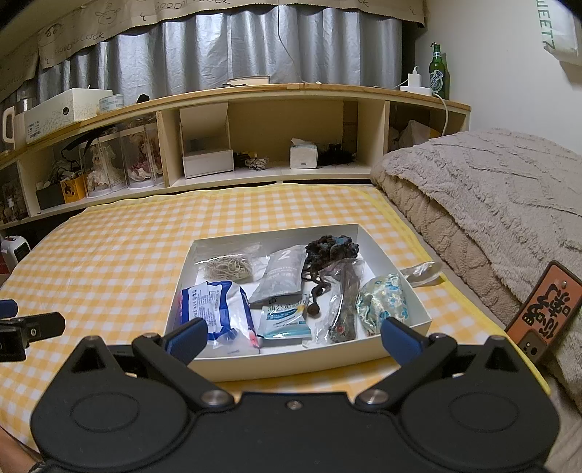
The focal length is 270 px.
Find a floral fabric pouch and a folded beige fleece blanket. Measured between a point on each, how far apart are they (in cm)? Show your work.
Floral fabric pouch: pixel (382, 302), depth: about 32.8 cm
Folded beige fleece blanket: pixel (490, 189), depth: about 40.6 cm
Offset across the image: about 31.6 cm
Depth offset = 40.6 - 32.8 = 7.8 cm
Distance = sqrt(offset across the image^2 + depth offset^2) = sqrt(31.6^2 + 7.8^2) = 32.5 cm
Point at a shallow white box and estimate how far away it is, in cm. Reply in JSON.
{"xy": [374, 259], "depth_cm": 46.3}
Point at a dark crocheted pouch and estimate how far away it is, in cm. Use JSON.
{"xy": [333, 249], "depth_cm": 43.9}
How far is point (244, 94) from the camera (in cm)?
68.1
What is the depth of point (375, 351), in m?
0.295
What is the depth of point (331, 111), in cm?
97.1
